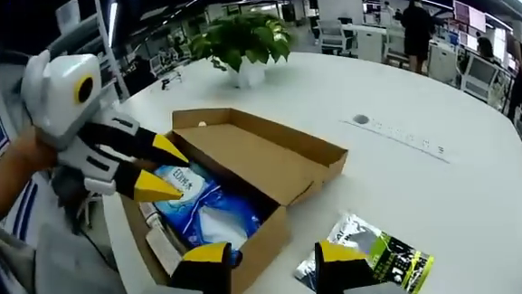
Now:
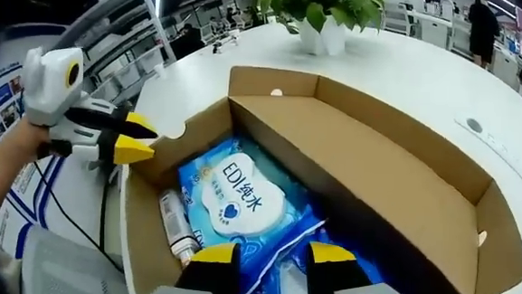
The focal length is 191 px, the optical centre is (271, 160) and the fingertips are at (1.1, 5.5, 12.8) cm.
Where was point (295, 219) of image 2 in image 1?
[206, 187]
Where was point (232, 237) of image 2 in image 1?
[179, 206]
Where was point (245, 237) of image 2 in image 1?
[185, 204]
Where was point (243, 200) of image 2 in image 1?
[183, 185]
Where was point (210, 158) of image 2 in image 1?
[165, 168]
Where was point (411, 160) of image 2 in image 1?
[285, 153]
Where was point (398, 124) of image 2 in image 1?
[281, 133]
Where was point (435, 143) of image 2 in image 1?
[305, 139]
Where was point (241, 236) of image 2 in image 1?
[183, 204]
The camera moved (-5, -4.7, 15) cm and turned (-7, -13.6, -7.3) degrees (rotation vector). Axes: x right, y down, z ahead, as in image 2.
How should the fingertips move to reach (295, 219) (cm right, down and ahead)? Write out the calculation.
Match in image 1: (206, 187)
Lens distortion: small
Without the rotation = (206, 187) rotated by (7, 13.6, 7.3) degrees = (253, 158)
Parallax in y = 158 - 219 = -61 px
Pixels from centre = 158 - 160 = -2 px
Depth = (focal length × move down - pixels from centre × move ahead) / parallax = (191 × (-4.7) - (-2) × 15) / (-61) = (-897.7 - (-30)) / (-61) = -867.7 / (-61) = 14.2 cm
Right of the camera ≈ 1.8 cm
Down from the camera ≈ 4.6 cm
Offset = (right, down, depth) - fingertips = (1.8, 4.6, 14.2) - (1.1, 5.5, 12.8) = (0.7, -0.9, 1.4) cm
Between the fingers? maybe
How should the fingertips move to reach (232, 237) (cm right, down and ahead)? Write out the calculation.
Match in image 1: (179, 206)
Lens distortion: significant, but it mostly cancels in the depth
Without the rotation = (179, 206) rotated by (7, 13.6, 7.3) degrees = (228, 171)
Parallax in y = 171 - 237 = -66 px
Pixels from centre = 171 - 160 = 11 px
Depth = (focal length × move down - pixels from centre × move ahead) / parallax = (191 × (-4.7) - 11 × 15) / (-66) = (-897.7 - 165) / (-66) = -1062.7 / (-66) = 16.1 cm
Right of the camera ≈ -3.6 cm
Down from the camera ≈ 7.0 cm
Offset = (right, down, depth) - fingertips = (-3.6, 7.0, 16.1) - (1.1, 5.5, 12.8) = (-4.7, 1.5, 3.3) cm
Between the fingers? no
